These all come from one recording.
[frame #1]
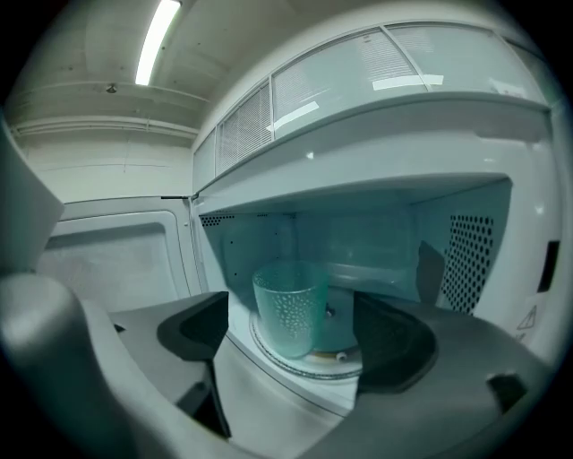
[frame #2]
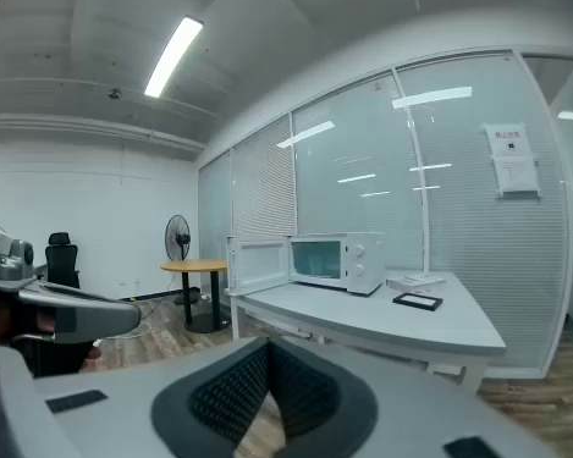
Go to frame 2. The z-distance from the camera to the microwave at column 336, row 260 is 814 mm.
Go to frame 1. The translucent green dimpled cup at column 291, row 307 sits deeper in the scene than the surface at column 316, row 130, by 44 mm.
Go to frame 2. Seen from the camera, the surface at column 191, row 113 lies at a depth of 2751 mm.
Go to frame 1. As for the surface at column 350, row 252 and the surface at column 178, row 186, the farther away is the surface at column 178, row 186.
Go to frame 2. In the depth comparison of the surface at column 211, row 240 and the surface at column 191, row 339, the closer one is the surface at column 191, row 339.
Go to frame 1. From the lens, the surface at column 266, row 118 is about 977 mm away.
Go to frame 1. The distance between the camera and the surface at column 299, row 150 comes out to 64 mm.
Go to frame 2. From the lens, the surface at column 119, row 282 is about 2162 mm away.
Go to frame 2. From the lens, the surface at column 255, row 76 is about 2258 mm away.
